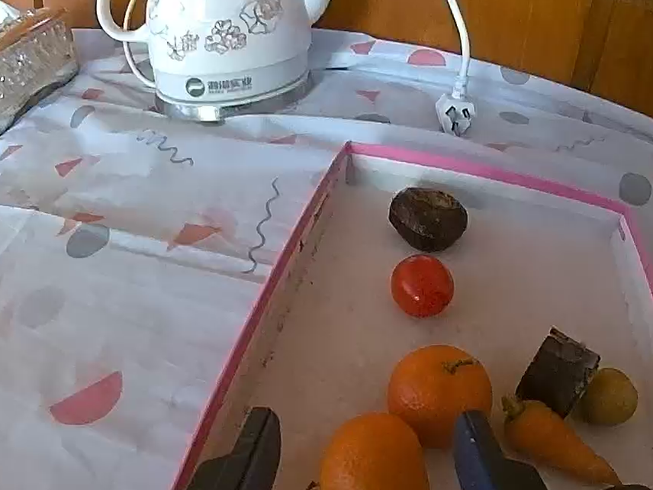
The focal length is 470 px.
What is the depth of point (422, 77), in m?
0.429
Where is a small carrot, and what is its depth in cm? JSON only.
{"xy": [535, 430], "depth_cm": 16.3}
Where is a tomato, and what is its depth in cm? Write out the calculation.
Pixel: (421, 285)
Edge pixels: (391, 285), (453, 285)
Span in the image = 453 − 391 = 62 px
True span ≈ 2.8 cm
Distance = focal length × true span ÷ span in the image = 470 × 2.8 ÷ 62 = 21.2 cm
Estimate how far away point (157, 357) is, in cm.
19.8
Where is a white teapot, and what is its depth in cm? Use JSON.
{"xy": [235, 6], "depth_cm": 30.0}
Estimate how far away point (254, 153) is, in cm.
30.7
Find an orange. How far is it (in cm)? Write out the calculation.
Pixel: (374, 475)
Edge pixels: (318, 485), (424, 464)
Span in the image = √((424 − 318)² + (485 − 464)²) = 108 px
True span ≈ 3.3 cm
Distance = focal length × true span ÷ span in the image = 470 × 3.3 ÷ 108 = 14.4 cm
